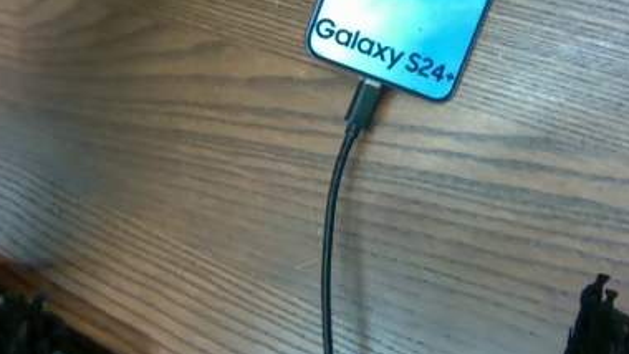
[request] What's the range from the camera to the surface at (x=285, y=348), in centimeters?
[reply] 30.2
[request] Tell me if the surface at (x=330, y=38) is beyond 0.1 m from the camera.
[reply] Yes.
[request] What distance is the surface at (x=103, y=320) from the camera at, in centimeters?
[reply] 34.7
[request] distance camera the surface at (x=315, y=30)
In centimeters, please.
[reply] 26.5
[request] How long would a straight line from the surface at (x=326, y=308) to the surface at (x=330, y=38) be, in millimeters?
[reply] 139
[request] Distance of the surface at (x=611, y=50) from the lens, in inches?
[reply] 9.2
